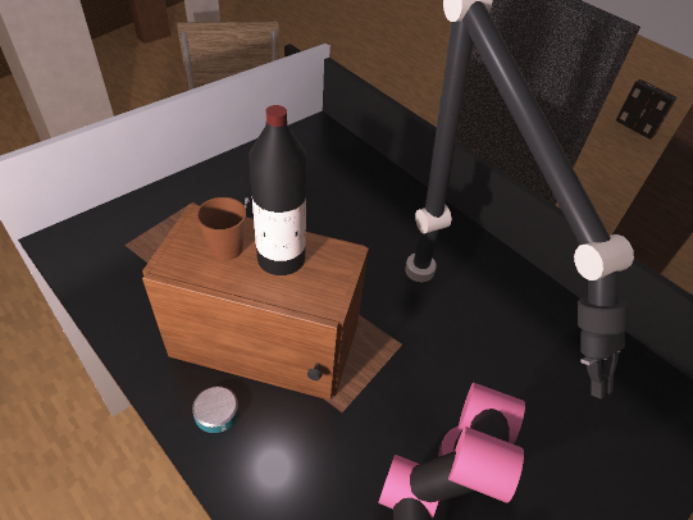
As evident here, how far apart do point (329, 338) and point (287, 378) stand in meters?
0.194

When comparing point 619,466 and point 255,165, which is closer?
point 255,165

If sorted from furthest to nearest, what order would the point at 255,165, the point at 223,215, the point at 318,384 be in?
the point at 318,384 → the point at 223,215 → the point at 255,165

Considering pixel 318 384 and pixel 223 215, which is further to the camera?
pixel 318 384

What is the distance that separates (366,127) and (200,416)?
99.9 centimetres

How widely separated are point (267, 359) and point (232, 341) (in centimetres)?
7.4

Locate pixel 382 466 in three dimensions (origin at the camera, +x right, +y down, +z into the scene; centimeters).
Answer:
(6.8, 39.1, 102.5)

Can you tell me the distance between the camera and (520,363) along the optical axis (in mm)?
1199

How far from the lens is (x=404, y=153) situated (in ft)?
5.206

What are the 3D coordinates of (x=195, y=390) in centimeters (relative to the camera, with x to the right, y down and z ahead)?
(-30.5, 26.2, 110.7)

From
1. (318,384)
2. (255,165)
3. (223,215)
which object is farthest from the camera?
(318,384)

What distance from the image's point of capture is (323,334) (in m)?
0.939

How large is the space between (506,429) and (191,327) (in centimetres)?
59.2

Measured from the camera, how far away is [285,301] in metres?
0.945

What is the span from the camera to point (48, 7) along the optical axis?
2382 mm

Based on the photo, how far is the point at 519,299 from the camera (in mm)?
1321

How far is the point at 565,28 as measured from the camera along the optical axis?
1.939 metres

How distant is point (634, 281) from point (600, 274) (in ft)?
1.631

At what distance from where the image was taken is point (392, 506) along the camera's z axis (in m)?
0.869

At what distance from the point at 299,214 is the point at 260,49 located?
1807mm

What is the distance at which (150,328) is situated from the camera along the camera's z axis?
119.7 cm

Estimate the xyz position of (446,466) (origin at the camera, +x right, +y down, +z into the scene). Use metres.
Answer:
(0.151, 0.312, 0.816)
